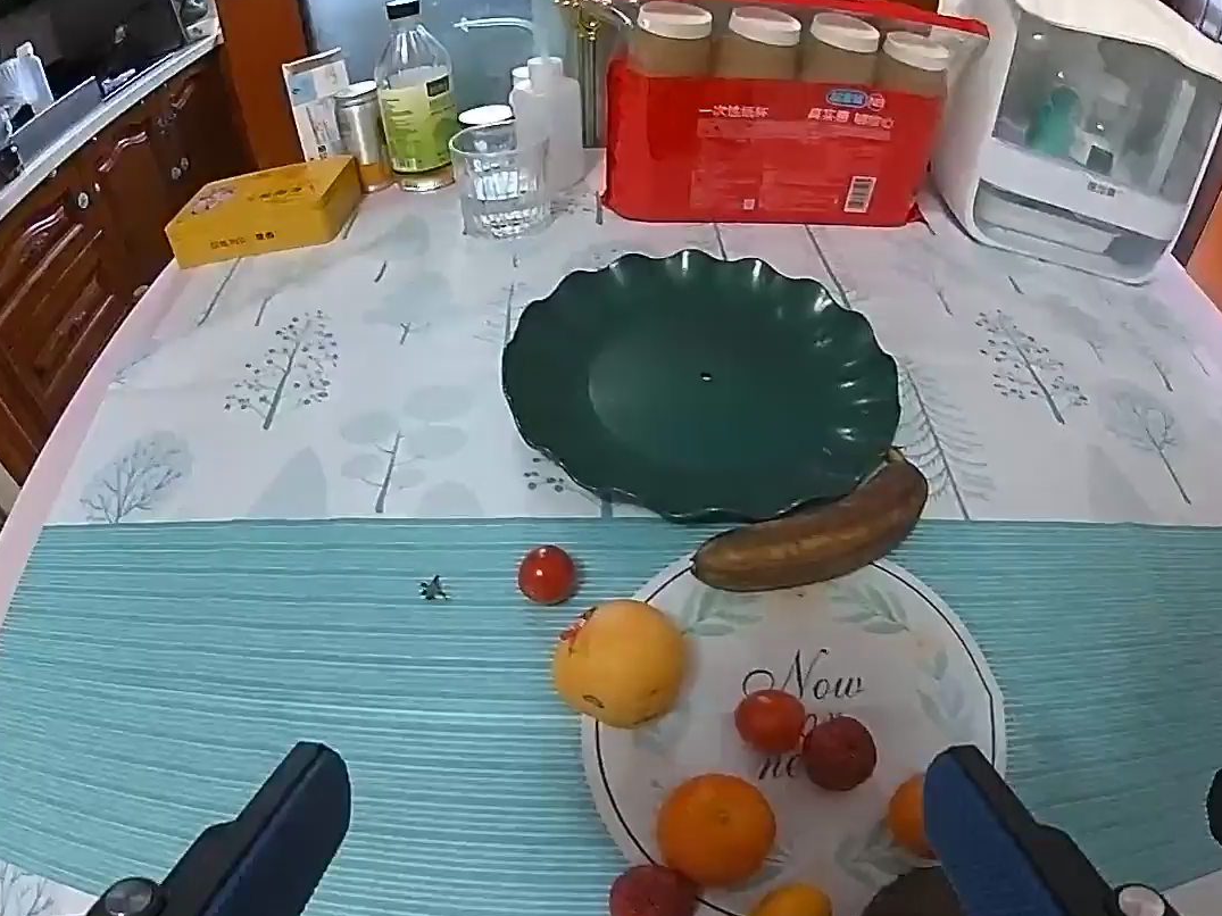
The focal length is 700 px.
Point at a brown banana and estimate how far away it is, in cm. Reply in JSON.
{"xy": [817, 541], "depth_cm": 32.4}
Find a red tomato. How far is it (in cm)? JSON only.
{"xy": [547, 572], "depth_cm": 32.7}
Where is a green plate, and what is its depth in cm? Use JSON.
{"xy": [698, 388], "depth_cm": 42.0}
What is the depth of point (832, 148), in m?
0.484
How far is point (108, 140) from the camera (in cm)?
108.4
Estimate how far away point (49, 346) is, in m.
1.038
